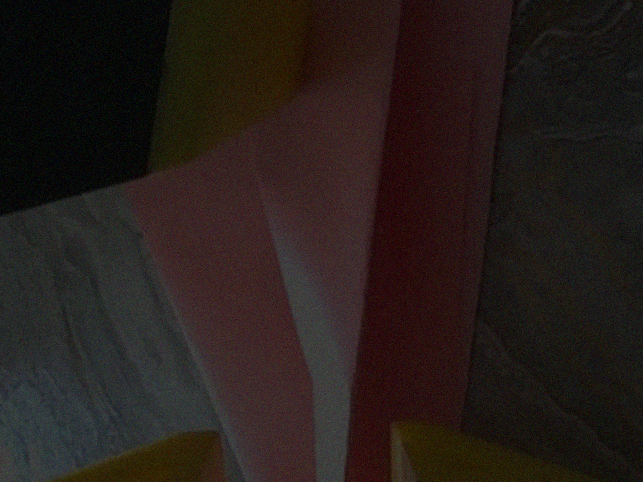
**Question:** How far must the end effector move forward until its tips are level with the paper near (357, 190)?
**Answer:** roughly 2.9cm

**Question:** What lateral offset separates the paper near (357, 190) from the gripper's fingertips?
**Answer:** 0.7cm to the right

